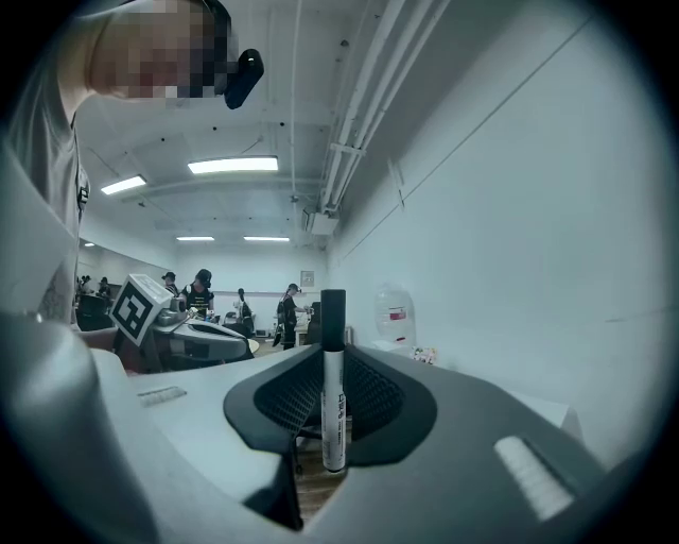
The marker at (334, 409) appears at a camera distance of 10 cm.
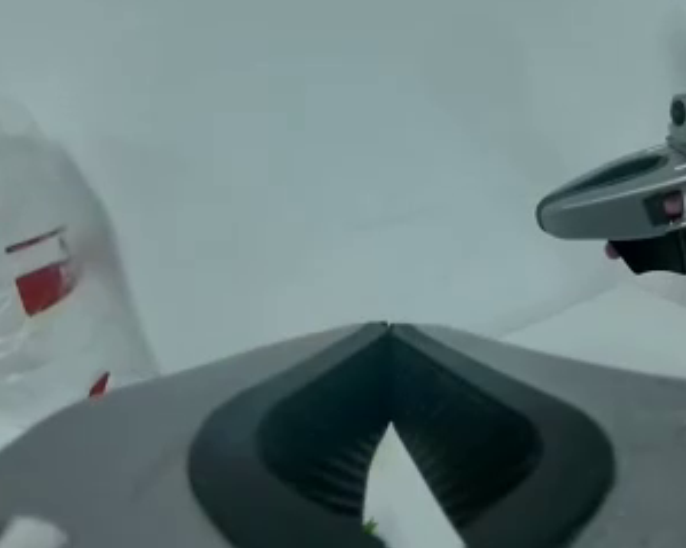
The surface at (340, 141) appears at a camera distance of 59 cm.
